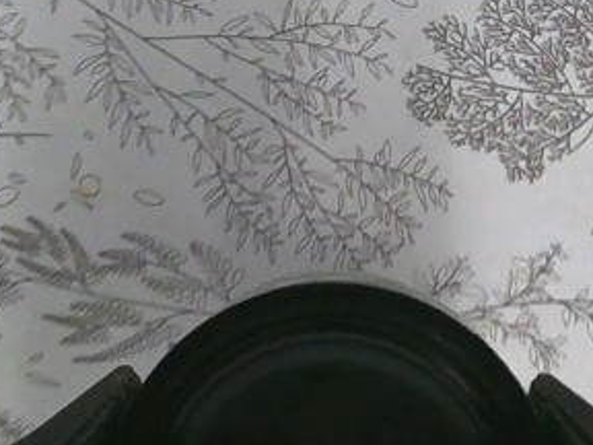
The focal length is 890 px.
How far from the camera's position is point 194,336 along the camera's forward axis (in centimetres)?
12.1

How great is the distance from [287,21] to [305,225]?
0.057 metres

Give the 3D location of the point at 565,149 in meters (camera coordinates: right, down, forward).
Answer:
(0.075, -0.020, 0.243)

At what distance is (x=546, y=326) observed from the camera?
236mm

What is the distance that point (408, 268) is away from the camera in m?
0.240

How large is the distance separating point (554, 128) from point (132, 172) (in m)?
0.117

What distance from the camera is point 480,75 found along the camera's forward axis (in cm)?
24.6

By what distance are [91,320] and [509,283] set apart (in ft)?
0.372

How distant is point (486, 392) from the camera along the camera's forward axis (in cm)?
11.6

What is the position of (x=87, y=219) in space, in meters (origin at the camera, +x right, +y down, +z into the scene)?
(-0.056, 0.000, 0.245)

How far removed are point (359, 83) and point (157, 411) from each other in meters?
0.148

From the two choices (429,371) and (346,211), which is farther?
(346,211)

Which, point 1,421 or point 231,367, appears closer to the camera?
point 231,367

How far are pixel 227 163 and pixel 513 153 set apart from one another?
79mm

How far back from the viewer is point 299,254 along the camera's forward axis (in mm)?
241

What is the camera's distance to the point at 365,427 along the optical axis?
11.3 cm

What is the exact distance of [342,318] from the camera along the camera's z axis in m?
0.119

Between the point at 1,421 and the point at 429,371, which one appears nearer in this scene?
the point at 429,371

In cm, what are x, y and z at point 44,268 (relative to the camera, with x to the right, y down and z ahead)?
(-6.8, 1.3, 24.3)

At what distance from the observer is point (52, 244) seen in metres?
0.244

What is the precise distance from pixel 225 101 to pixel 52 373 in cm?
8.7
